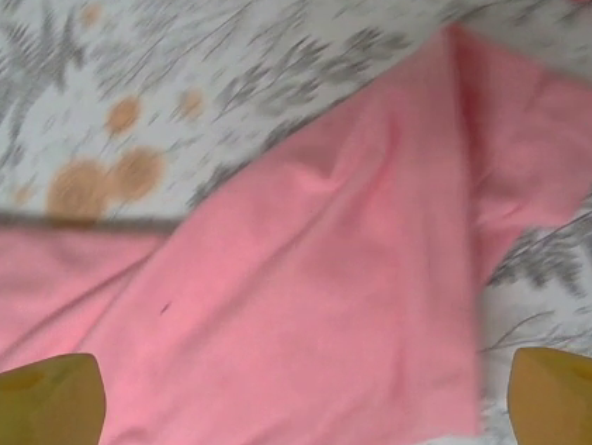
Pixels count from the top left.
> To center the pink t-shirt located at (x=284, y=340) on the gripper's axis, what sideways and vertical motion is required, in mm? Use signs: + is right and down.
(-7, 108)
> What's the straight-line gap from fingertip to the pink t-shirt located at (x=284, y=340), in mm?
167
